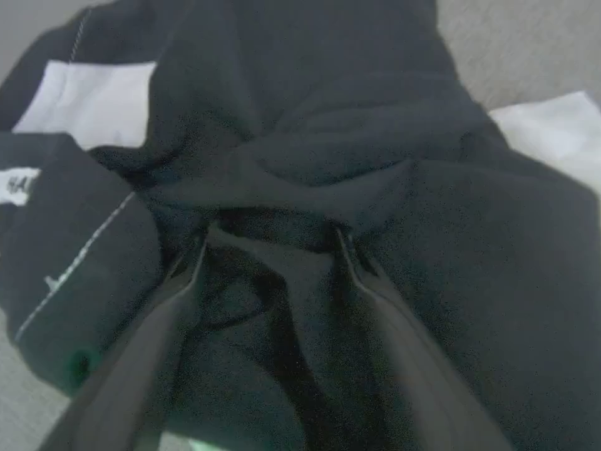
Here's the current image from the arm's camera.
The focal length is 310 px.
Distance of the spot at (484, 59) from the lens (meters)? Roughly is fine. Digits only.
0.18

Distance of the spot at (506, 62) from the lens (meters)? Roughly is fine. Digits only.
0.18

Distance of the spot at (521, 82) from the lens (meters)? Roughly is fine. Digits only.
0.18

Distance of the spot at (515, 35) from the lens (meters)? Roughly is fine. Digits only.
0.19

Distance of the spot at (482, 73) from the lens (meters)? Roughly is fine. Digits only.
0.18

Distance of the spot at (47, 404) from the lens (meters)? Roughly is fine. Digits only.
0.14

